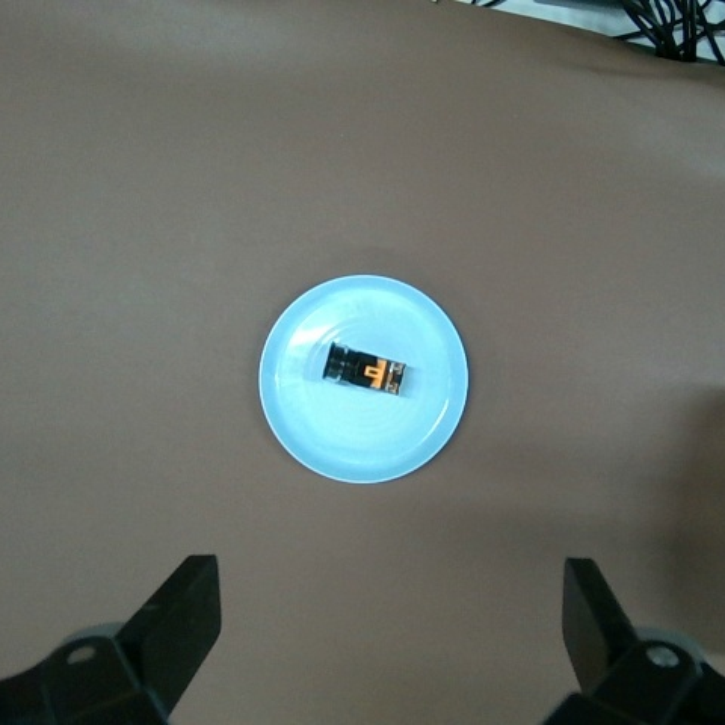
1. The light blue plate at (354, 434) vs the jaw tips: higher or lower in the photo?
The light blue plate at (354, 434) is higher in the photo.
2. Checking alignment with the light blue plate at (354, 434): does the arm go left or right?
Left.
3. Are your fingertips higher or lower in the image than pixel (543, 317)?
The fingertips are lower in the image.
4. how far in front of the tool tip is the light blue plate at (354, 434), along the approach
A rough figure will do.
It's 370 millimeters.
